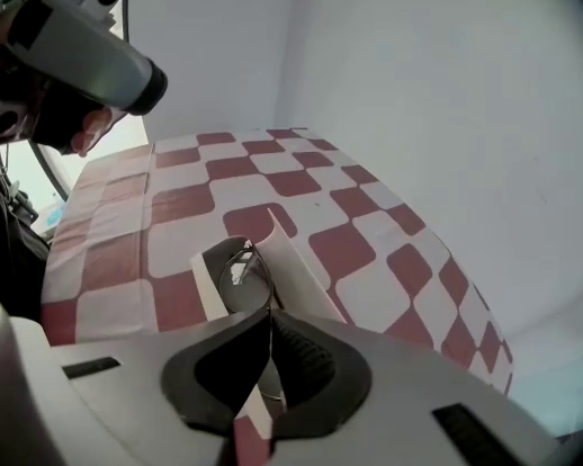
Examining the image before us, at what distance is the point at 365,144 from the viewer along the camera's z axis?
0.818 m

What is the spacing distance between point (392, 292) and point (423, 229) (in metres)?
0.181

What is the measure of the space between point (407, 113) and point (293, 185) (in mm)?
748

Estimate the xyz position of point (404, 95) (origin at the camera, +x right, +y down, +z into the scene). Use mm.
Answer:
(510, -581, 545)

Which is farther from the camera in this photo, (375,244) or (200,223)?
(375,244)

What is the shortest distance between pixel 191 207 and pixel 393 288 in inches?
10.90

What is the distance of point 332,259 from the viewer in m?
0.201

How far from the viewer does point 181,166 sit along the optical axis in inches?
9.68

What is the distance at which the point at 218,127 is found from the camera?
1.083 meters

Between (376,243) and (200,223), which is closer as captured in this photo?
(200,223)

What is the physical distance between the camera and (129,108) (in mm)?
39

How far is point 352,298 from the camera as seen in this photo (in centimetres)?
17.5

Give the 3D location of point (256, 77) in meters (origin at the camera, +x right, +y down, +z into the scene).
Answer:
(-0.227, -1.137, 0.941)

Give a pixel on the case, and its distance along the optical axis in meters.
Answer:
(212, 272), 0.145 meters

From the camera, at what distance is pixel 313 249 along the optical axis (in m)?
0.203

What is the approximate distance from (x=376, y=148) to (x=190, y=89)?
1.168m

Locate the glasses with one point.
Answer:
[241, 266]

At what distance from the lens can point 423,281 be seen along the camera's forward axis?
0.699 ft
